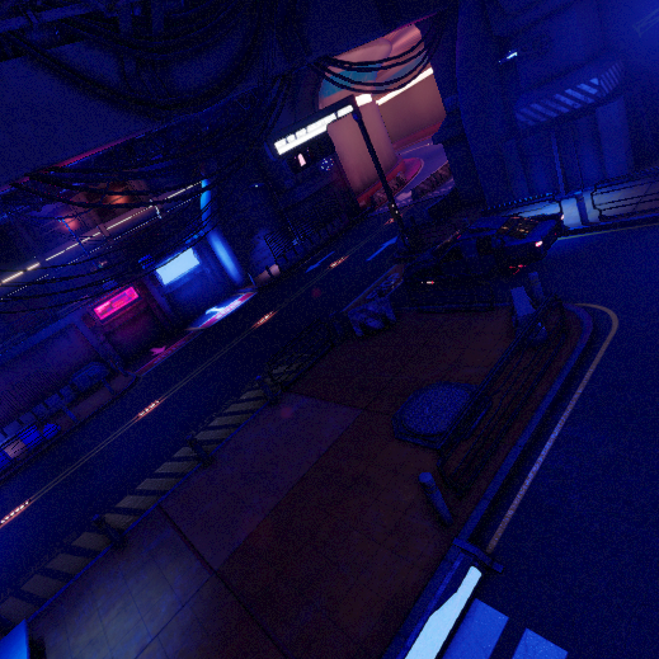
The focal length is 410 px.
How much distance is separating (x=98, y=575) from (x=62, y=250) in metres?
27.7

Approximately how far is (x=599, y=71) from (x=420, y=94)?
56611 millimetres

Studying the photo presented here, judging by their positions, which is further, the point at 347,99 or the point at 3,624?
the point at 347,99

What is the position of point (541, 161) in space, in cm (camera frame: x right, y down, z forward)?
(839, -665, 1710)

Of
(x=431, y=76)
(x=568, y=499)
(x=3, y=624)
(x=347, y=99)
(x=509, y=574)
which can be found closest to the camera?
(x=509, y=574)

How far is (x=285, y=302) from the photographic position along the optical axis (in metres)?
23.0

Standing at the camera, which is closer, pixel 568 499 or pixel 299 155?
pixel 568 499

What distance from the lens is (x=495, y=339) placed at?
419 inches

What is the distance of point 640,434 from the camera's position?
691 centimetres

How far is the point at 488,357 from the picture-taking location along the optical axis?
1013 centimetres

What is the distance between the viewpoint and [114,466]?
47.7 ft

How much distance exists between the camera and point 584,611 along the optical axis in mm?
5136

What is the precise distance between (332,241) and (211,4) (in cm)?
2156

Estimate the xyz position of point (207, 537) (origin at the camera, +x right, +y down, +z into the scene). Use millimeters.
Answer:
(-2766, 4709, 8826)

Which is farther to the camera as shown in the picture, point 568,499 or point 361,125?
point 361,125

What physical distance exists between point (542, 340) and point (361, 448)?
4809mm

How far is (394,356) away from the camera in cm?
1215

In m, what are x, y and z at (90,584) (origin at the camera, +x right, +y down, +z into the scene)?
(-5.71, 6.11, 9.12)

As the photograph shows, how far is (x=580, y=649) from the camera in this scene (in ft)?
15.8

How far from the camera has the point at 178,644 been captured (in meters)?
6.80

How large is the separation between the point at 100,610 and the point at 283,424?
590 cm

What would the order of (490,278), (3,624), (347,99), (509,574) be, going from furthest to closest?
(347,99) → (490,278) → (3,624) → (509,574)

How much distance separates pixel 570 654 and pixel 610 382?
16.4 ft
